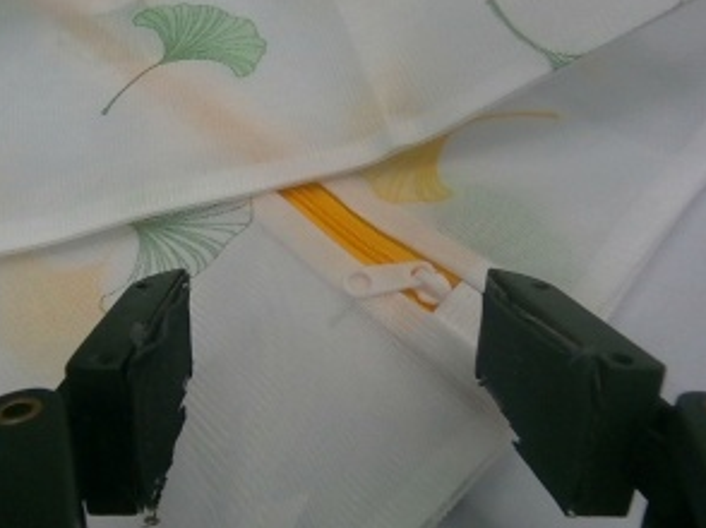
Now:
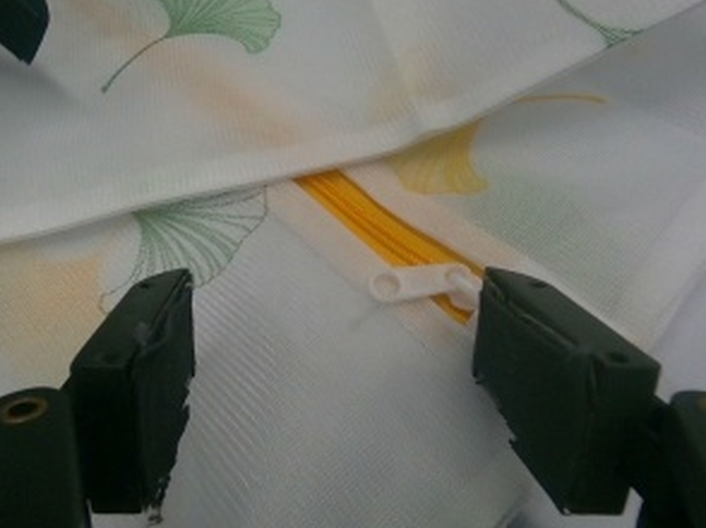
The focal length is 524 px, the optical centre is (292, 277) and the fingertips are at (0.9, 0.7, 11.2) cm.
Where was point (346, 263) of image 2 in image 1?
[323, 264]
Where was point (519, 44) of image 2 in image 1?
[479, 67]
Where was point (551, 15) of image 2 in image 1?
[505, 41]
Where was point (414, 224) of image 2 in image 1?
[384, 229]
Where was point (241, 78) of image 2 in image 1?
[229, 99]
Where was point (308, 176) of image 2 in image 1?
[290, 188]
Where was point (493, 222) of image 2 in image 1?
[457, 226]
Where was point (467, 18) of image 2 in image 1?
[433, 43]
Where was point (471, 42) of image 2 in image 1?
[437, 65]
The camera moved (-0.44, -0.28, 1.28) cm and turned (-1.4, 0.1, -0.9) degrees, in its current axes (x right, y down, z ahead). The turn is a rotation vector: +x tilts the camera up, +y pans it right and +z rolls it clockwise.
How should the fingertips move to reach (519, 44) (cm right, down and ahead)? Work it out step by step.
In image 1: (479, 67)
Lens distortion: small
Corrected for the turn = (479, 67) rotated by (1.4, -0.1, 0.9) degrees = (483, 55)
Shift in x = 483 - 519 = -36 px
Pixels from centre = 483 - 292 = 191 px
Depth = (focal length * move right - pixels from centre * move ahead) / shift = (524 * (-0.44) - 191 * 1.28) / (-36) = (-230.56 - 244.48) / (-36) = -475.04 / (-36) = 13.2 cm
Right of the camera = (x - centre x) * depth / focal length = (519 - 292) * 13.2 / 524 = 5.7 cm
Down from the camera = (y - centre y) * depth / focal length = (44 - 277) * 13.2 / 524 = -5.9 cm
From the fingertips = (right, down, depth) - fingertips = (5.7, -5.9, 13.2) - (0.9, 0.7, 11.2) = (4.8, -6.6, 2.0) cm
Between the fingers? no
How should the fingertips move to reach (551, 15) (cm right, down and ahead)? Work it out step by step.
In image 1: (505, 41)
Lens distortion: small
Corrected for the turn = (505, 41) rotated by (1.4, -0.1, 0.9) degrees = (510, 29)
Shift in x = 510 - 551 = -41 px
Pixels from centre = 510 - 292 = 218 px
Depth = (focal length * move right - pixels from centre * move ahead) / shift = (524 * (-0.44) - 218 * 1.28) / (-41) = (-230.56 - 279.04) / (-41) = -509.6 / (-41) = 12.4 cm
Right of the camera = (x - centre x) * depth / focal length = (551 - 292) * 12.4 / 524 = 6.1 cm
Down from the camera = (y - centre y) * depth / focal length = (15 - 277) * 12.4 / 524 = -6.2 cm
From the fingertips = (right, down, depth) - fingertips = (6.1, -6.2, 12.4) - (0.9, 0.7, 11.2) = (5.2, -6.9, 1.2) cm
Between the fingers? no
